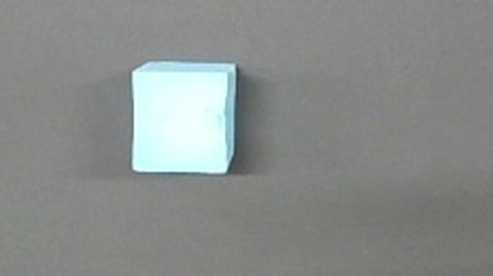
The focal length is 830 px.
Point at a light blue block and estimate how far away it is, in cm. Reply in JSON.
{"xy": [183, 98], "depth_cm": 49.8}
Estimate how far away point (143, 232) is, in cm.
57.4
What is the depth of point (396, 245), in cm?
57.3
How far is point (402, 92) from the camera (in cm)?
55.2
